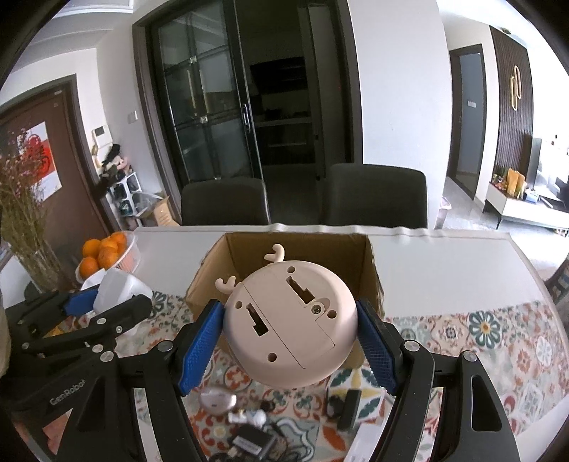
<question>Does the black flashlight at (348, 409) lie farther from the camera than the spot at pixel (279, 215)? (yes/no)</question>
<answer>no</answer>
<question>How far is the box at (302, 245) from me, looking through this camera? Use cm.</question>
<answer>33.0 centimetres</answer>
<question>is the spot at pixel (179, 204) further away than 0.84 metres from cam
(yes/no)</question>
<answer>yes</answer>
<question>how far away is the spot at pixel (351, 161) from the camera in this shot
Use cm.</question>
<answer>132.7 centimetres</answer>
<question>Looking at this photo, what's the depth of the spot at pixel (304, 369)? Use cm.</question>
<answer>8.2 centimetres</answer>
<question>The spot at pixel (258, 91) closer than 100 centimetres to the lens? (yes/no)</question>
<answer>no</answer>
